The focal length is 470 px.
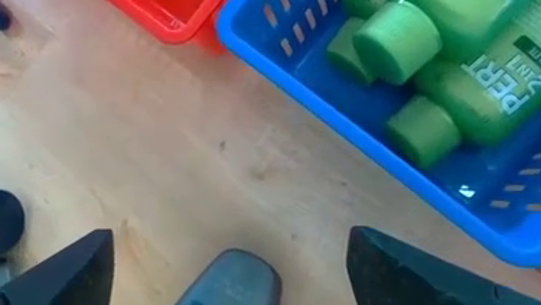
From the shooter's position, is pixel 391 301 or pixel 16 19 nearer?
pixel 391 301

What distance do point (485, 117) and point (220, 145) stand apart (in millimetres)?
99

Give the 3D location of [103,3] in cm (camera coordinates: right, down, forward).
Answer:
(-8.2, -7.3, 22.5)

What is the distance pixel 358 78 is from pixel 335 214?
53 mm

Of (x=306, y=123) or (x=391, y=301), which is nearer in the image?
(x=391, y=301)

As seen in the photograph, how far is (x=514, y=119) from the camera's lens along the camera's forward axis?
16.4 centimetres

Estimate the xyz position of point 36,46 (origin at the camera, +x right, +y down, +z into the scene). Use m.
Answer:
(-0.119, -0.054, 0.227)

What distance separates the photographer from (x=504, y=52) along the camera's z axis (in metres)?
0.163

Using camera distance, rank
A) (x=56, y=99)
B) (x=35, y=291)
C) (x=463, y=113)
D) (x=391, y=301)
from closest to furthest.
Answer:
(x=35, y=291)
(x=391, y=301)
(x=463, y=113)
(x=56, y=99)

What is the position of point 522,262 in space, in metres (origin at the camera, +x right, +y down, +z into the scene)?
(0.061, 0.027, 0.125)

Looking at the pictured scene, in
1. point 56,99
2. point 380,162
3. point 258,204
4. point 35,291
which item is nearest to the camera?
point 35,291

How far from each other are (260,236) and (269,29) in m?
0.082

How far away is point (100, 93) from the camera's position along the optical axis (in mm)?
217

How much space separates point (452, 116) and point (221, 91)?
0.303ft

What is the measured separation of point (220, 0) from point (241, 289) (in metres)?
0.102

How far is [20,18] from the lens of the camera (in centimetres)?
23.1

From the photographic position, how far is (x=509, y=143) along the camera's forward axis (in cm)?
18.3

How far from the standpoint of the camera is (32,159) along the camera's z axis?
216mm

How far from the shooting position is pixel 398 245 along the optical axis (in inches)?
3.86

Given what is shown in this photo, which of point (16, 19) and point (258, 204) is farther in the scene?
point (16, 19)

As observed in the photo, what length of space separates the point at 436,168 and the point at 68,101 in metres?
0.165

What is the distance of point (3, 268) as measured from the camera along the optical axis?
196 mm

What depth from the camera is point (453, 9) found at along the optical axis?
0.482 ft
